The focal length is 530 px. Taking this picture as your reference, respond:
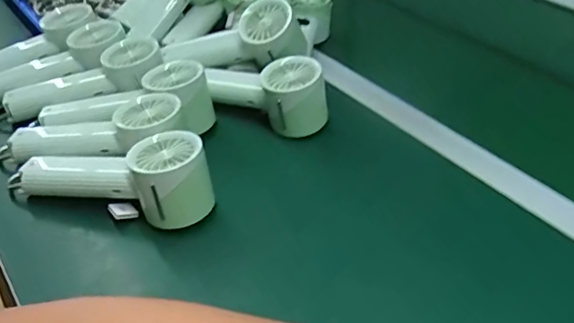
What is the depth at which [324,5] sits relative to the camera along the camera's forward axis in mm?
698

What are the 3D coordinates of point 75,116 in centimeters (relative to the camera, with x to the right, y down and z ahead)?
(-21.8, -4.7, 54.3)

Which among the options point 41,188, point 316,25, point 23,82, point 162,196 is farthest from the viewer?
point 316,25

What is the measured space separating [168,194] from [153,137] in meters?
0.061

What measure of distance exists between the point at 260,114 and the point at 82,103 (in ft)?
0.622

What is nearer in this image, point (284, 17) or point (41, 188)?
point (41, 188)

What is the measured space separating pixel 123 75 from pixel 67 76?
0.251 ft

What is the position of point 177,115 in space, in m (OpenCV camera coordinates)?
(-0.099, -0.042, 0.480)

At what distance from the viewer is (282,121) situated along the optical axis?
0.539 metres

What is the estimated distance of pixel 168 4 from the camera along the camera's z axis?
680 mm

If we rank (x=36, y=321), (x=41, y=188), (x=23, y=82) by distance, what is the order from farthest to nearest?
(x=23, y=82) > (x=41, y=188) > (x=36, y=321)

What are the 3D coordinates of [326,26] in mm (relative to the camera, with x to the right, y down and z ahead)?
(52, -182, 707)

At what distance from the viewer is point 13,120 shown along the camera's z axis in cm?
57.4

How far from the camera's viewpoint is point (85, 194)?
466 millimetres

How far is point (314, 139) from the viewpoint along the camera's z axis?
0.554 metres

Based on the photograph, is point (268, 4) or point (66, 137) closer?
point (66, 137)

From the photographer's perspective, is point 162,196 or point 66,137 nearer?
point 162,196

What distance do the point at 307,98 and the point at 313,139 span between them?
0.158 ft

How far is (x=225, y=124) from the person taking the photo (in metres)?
0.567

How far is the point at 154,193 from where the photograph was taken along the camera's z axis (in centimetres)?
42.6

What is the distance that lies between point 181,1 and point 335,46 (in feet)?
2.162

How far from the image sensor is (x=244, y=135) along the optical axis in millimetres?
561

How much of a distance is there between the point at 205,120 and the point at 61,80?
0.172 meters
